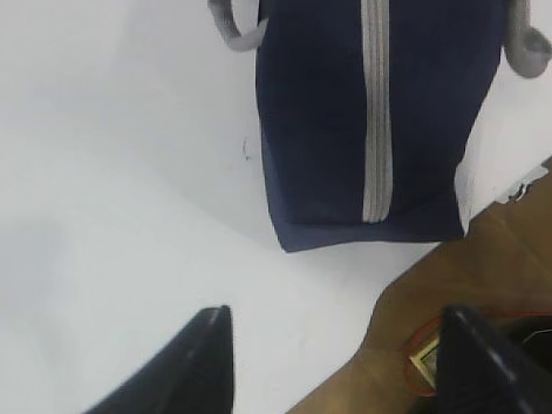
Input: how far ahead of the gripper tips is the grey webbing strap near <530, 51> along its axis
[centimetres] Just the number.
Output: 25.1
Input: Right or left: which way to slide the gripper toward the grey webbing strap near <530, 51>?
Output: right
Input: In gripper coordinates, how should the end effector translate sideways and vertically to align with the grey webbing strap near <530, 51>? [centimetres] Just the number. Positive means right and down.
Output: [11.7, -2.9]
